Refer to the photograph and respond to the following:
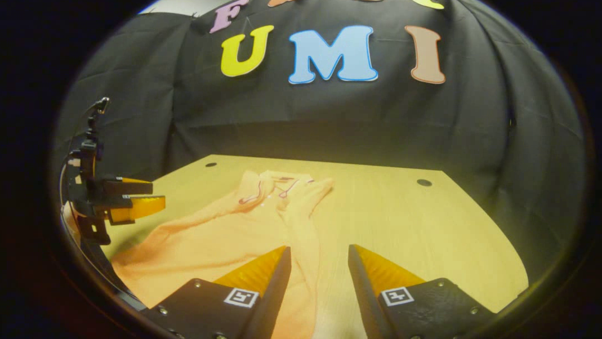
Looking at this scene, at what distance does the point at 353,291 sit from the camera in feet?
0.626

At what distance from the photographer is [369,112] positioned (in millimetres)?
595

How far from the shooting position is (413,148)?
0.590 metres

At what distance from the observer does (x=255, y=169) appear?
67.7 centimetres

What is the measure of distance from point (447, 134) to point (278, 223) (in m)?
0.698

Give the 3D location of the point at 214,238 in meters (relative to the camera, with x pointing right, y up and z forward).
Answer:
(-0.176, -0.154, 0.302)

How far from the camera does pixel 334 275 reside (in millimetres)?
226

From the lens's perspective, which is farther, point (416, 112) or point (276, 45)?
point (276, 45)

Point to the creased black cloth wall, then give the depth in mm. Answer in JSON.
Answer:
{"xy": [324, 122], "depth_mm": 668}

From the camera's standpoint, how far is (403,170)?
0.598 m

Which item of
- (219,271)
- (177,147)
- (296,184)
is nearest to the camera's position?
(219,271)

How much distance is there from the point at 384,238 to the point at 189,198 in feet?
1.741

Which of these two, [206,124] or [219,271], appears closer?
[219,271]

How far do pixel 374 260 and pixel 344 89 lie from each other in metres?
0.646

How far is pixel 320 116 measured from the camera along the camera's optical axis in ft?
2.174

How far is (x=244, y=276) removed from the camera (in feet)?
0.302

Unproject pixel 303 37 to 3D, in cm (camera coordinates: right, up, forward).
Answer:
(-1.1, 63.1, 55.2)

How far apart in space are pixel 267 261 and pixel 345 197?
1.191 feet
